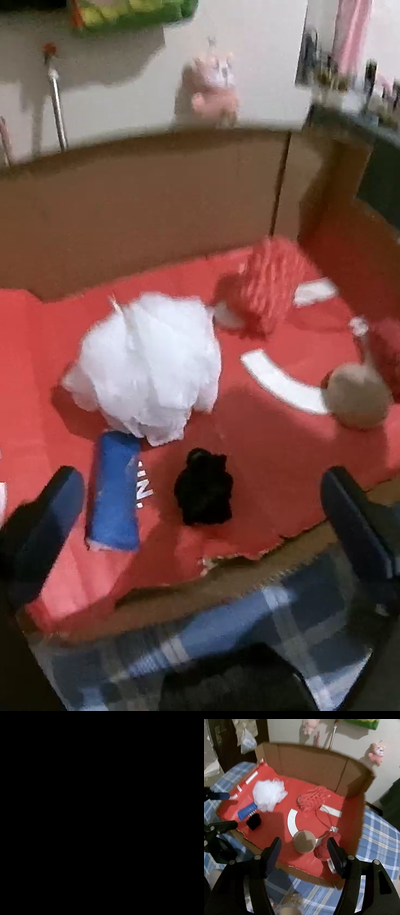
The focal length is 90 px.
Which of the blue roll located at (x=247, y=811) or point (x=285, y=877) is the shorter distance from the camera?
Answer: Point (x=285, y=877).
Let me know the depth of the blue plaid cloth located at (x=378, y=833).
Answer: Approximately 22.7 centimeters.
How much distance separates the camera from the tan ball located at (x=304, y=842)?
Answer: Approximately 20.8 centimeters.
